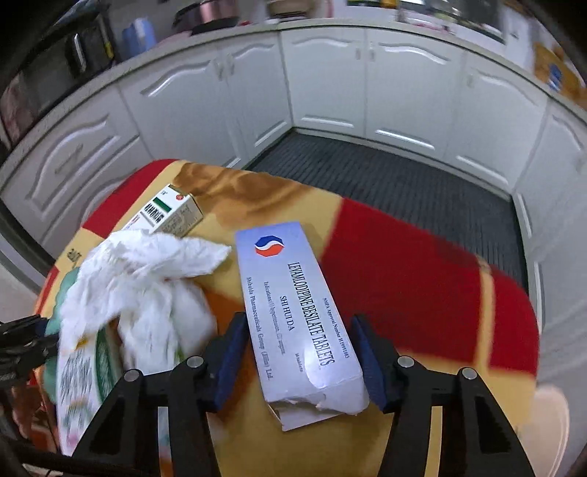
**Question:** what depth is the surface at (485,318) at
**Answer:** Roughly 4.4 in.

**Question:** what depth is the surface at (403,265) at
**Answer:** Roughly 5.7 in.

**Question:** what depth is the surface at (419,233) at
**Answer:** Roughly 6.2 in.

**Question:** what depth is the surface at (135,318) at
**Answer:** Roughly 4.1 in.

